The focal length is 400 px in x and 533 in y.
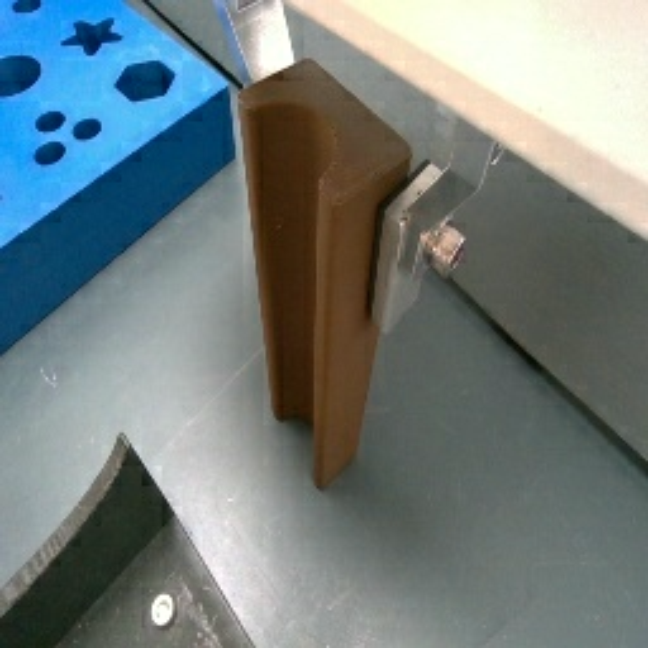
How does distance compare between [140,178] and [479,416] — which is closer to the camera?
[479,416]

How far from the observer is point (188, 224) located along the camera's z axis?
29.8cm

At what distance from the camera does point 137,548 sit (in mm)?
188

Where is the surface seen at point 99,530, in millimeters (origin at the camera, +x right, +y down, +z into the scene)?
(-87, 62, 156)

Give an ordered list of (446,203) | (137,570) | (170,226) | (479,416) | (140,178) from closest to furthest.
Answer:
(446,203), (137,570), (479,416), (140,178), (170,226)

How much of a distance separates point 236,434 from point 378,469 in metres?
0.083

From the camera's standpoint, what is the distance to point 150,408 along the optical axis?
232 millimetres

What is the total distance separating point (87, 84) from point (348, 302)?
26.7 cm

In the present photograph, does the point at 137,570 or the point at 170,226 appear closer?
the point at 137,570

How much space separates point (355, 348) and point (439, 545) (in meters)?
0.111

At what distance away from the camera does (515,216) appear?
10.03 inches

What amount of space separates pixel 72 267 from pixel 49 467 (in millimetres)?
96

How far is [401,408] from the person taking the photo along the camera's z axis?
24.0 cm

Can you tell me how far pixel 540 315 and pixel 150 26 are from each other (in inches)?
13.43

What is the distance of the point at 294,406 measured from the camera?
0.226m

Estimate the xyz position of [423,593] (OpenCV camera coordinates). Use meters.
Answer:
(0.054, 0.102, 0.197)

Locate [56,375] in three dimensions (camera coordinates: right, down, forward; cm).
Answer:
(-15.8, 2.4, 23.8)

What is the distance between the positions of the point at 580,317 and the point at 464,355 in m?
0.069

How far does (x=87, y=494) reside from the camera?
5.84 inches

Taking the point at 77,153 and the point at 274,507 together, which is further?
the point at 77,153

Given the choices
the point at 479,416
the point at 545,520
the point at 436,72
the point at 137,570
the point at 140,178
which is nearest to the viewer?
the point at 436,72

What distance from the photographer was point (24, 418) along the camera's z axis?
225 mm

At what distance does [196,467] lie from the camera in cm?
21.9
